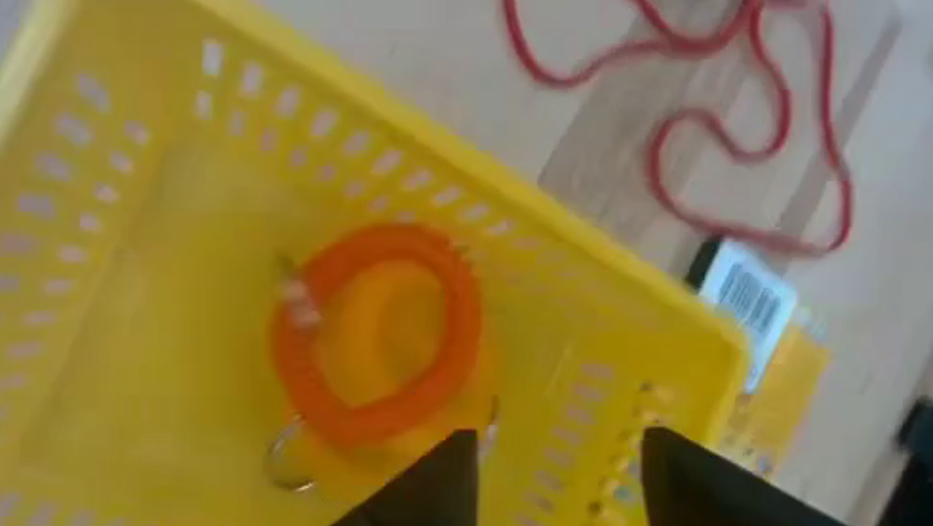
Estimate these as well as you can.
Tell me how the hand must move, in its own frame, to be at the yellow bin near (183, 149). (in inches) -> 3.4 inches left; 2.0 inches up; 2.0 inches forward
